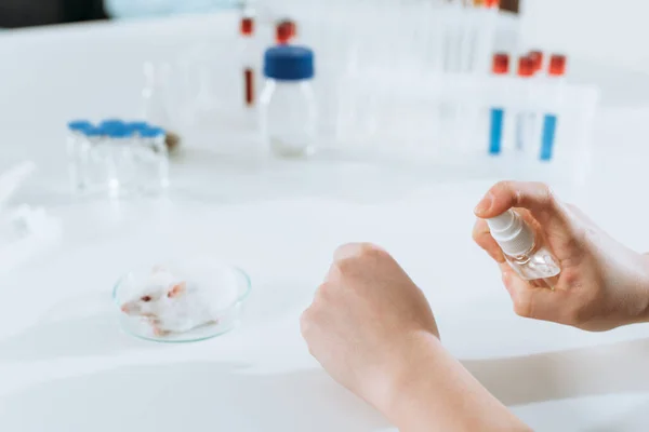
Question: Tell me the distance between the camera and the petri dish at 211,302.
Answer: It's 0.847 meters away.

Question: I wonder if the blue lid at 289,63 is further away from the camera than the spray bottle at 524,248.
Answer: yep

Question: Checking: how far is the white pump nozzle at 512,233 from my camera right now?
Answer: I'd say 0.763 meters.

